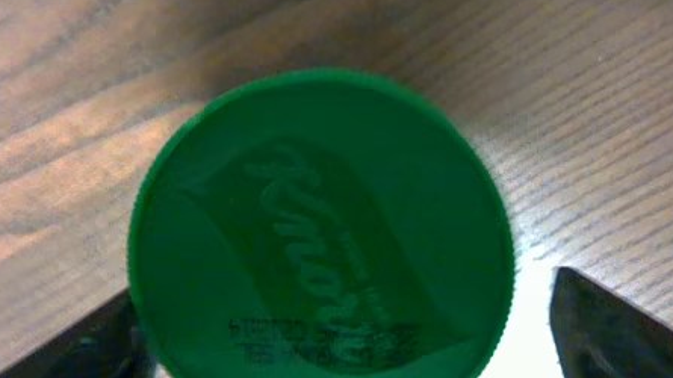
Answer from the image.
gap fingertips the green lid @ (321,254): 24 mm
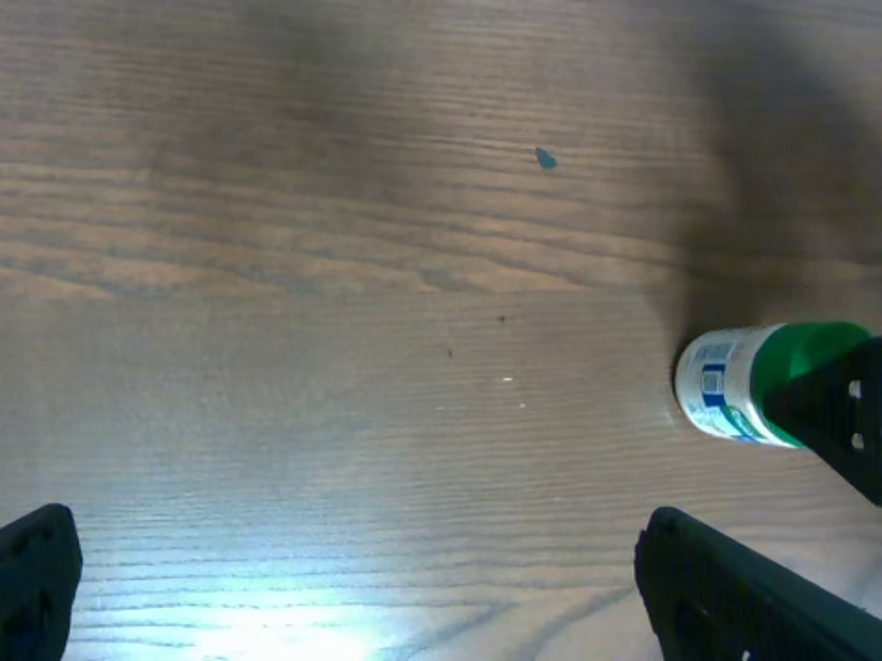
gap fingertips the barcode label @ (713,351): 327 mm
